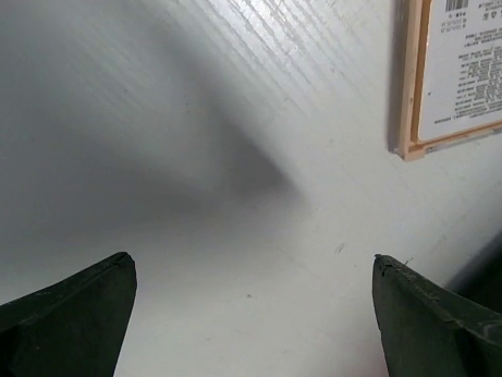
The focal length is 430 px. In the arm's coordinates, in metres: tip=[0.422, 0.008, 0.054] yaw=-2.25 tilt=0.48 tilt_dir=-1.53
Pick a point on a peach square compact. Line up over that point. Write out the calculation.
Peach square compact: at (485, 53)
Spot straight below the gripper: (221, 207)
Gap right in the image ≈ 0.107 m
Gap up in the image ≈ 0.058 m
Image right, in the arm's axes = (cos(yaw), sin(yaw)) = (cos(-2.25), sin(-2.25)) = (-0.628, -0.778)
Image up, in the arm's axes = (-sin(yaw), cos(yaw)) = (0.778, -0.628)
Move = gap right × image right + gap up × image up = 0.107 × (-0.628, -0.778) + 0.058 × (0.778, -0.628) = (-0.022, -0.120) m
Goal = tip + move = (0.422, 0.008) + (-0.022, -0.120) = (0.400, -0.112) m
Distance to move = √((-0.022)² + (-0.120)²) = 0.122 m
Lined up before moving (within 0.02 m)? 0.122 ≥ 0.02, so no
